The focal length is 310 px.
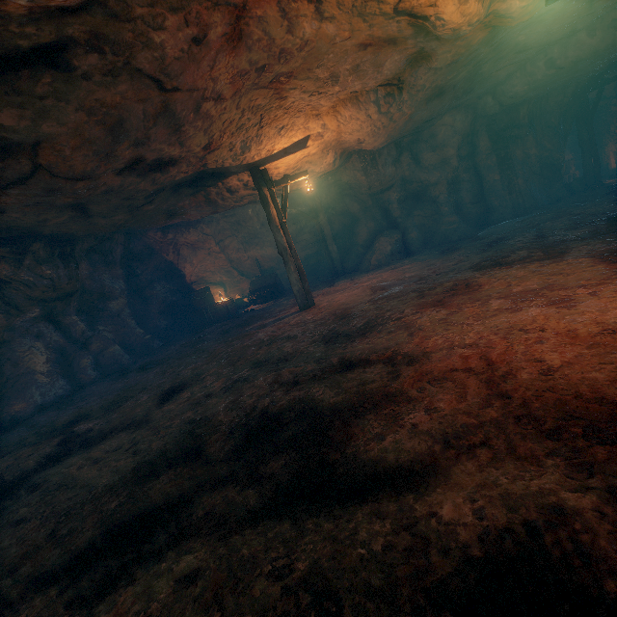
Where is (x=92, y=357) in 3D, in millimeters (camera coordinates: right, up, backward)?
(-7788, -1752, -11102)

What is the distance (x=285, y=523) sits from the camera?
233cm

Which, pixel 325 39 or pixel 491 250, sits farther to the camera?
pixel 491 250

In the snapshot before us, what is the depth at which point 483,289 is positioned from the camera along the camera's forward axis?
5.84 metres

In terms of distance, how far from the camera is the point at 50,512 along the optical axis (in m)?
3.65

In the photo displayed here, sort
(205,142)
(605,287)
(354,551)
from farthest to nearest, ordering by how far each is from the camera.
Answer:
(205,142)
(605,287)
(354,551)

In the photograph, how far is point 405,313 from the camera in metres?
6.04

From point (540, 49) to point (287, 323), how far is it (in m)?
11.8

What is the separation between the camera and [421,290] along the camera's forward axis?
6934 millimetres

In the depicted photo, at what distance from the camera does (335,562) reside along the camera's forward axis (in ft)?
6.19

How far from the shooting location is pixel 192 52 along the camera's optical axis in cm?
469

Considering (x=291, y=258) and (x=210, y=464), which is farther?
(x=291, y=258)

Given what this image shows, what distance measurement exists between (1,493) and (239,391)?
3.77 m

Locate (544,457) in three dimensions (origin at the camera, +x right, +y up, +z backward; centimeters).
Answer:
(166, -105, -217)

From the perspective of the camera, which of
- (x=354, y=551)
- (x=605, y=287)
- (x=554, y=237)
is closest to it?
(x=354, y=551)

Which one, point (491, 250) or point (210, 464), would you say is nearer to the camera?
point (210, 464)

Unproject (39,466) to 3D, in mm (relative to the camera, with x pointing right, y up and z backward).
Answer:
(-4480, -2621, -5129)

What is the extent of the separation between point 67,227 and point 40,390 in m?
5.07

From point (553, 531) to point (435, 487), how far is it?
2.34 ft

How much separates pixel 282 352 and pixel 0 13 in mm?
5720

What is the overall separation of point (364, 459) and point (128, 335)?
42.9 feet

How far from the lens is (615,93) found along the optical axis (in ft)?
52.0

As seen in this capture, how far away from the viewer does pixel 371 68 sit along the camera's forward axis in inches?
273
